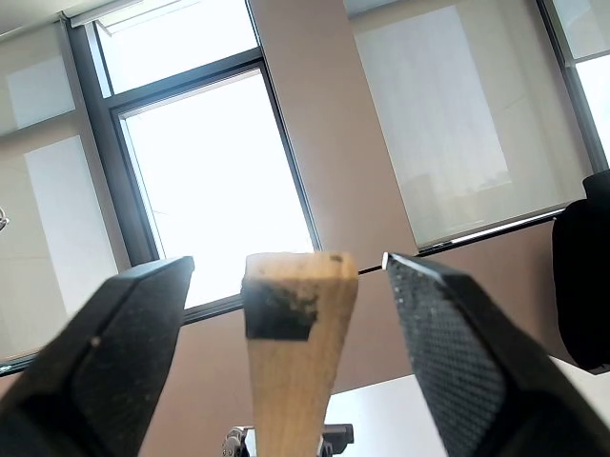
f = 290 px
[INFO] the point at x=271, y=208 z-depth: 1.60 meters
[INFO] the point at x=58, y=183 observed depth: 1.61 meters
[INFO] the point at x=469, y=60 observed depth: 1.56 meters
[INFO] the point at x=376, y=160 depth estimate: 1.46 meters
